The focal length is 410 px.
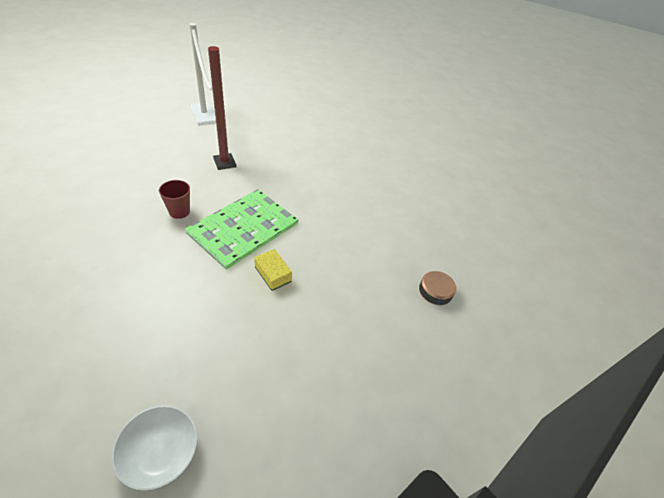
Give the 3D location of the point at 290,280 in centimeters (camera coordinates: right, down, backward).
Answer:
(-9.9, 7.7, -98.8)

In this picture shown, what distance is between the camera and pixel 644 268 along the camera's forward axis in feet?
3.812

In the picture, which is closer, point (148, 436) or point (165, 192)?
point (148, 436)

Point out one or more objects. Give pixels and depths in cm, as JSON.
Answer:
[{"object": "cup", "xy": [178, 204], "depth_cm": 104.7}, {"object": "can", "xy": [437, 288], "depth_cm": 98.5}, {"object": "book", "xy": [241, 228], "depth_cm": 107.2}, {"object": "bowl", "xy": [153, 447], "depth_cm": 71.5}]

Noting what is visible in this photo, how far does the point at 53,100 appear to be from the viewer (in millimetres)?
1393

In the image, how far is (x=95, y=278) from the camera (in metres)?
0.938

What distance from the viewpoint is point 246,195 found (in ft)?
3.808

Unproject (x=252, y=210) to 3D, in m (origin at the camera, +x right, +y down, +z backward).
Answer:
(-0.216, -0.105, -1.123)

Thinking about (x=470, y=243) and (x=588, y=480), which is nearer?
(x=588, y=480)

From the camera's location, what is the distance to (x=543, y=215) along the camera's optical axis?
1.271 m

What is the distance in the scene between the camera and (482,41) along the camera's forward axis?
220.6 cm

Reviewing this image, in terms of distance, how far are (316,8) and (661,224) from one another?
1.935 m

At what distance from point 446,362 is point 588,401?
14.78 inches

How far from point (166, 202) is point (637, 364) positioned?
988mm

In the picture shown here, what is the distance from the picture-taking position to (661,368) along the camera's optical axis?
1.326 feet

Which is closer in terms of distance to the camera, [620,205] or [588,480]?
[588,480]

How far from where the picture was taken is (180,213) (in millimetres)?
1077

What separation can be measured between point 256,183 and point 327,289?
42.7 cm
